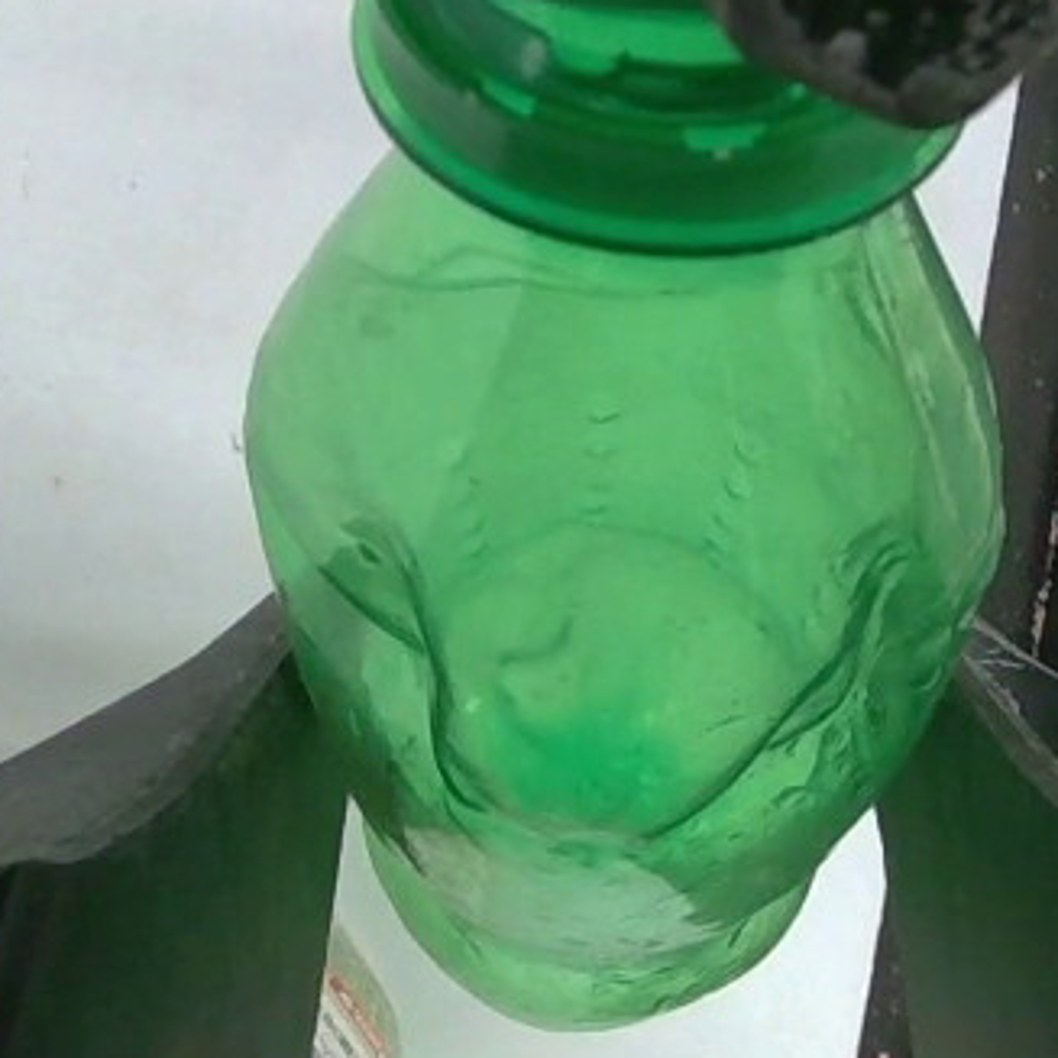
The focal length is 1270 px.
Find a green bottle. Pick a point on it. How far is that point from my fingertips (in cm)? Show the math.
Where the fingertips would meet: at (619, 584), depth ≈ 14.9 cm
Green bottle: at (619, 438), depth ≈ 8.2 cm
Ahead = object depth − fingertip depth = 8.2 − 14.9 = -6.7 cm
Right of the fingertips ≈ 0.1 cm
Down from the fingertips ≈ -1.7 cm
Straight-line distance = √(ahead² + right² + down²) = √((-6.7)² + 0.1² + (-1.7)²) = 6.9 cm
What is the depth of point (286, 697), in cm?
10.6
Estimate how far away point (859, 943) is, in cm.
28.0
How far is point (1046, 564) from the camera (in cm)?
29.6
